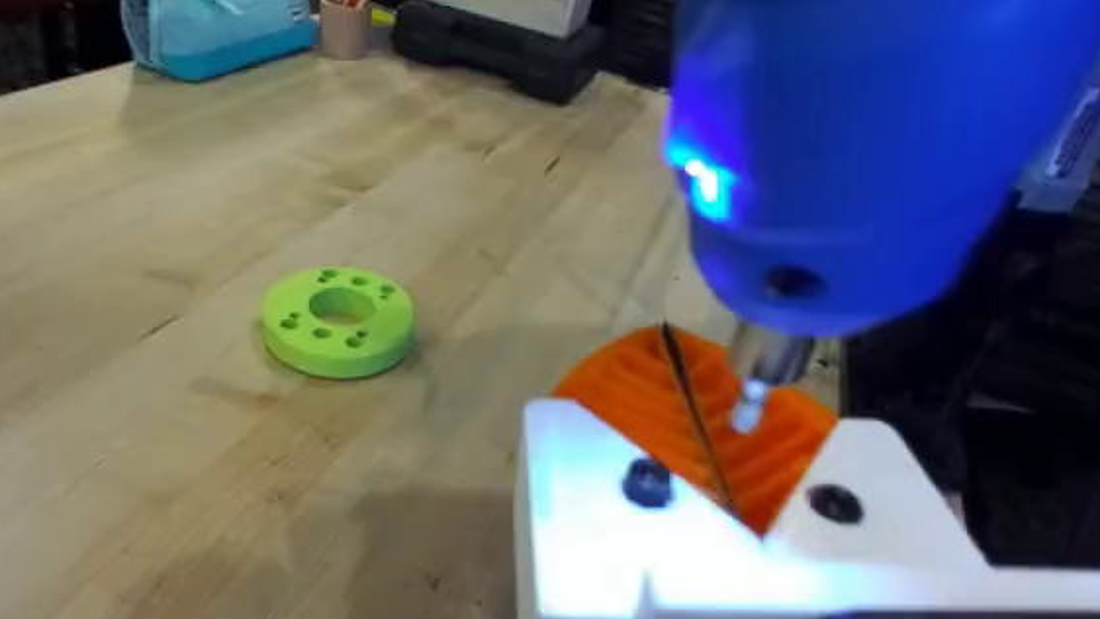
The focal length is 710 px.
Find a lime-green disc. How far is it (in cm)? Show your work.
Location: (337, 310)
Edges: (263, 322), (413, 322)
Span in pixels = 413 - 263 = 150 px
True span ≈ 8.4 cm
Distance = focal length · true span / span in pixels = 710 · 8.4 / 150 = 39.8 cm
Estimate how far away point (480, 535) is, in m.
0.33
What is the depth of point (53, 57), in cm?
226.4
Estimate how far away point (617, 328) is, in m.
0.49
